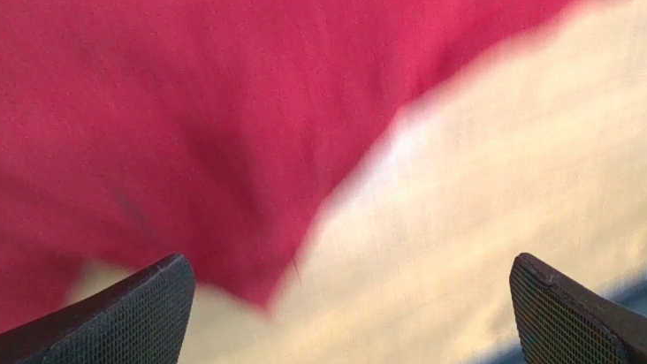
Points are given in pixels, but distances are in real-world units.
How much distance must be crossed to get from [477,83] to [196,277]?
0.425 ft

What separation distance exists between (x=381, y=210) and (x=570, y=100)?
4.06 inches

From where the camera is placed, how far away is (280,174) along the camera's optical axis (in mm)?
198

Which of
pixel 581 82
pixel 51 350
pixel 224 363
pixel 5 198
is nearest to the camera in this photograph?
pixel 51 350

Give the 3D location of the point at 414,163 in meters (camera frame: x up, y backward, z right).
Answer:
(0.007, -0.223, 0.036)

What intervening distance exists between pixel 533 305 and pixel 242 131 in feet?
0.351

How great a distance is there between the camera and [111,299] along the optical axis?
0.370ft

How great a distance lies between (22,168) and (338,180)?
99 millimetres

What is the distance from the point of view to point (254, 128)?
0.627 feet

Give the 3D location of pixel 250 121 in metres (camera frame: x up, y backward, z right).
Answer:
(0.020, -0.190, -0.023)

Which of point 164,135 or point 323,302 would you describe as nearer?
point 164,135

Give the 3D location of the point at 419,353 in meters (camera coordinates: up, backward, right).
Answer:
(-0.076, -0.249, 0.043)

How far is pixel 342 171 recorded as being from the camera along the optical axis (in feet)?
0.683

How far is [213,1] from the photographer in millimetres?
177

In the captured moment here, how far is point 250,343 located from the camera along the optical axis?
214 millimetres

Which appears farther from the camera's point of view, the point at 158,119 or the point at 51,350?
the point at 158,119

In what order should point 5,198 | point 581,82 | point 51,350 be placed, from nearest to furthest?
1. point 51,350
2. point 5,198
3. point 581,82

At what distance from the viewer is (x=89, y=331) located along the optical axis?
3.90 inches

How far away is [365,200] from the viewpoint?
0.218 metres

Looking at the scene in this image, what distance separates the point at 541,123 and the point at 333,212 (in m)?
0.103

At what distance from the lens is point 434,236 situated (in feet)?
0.776
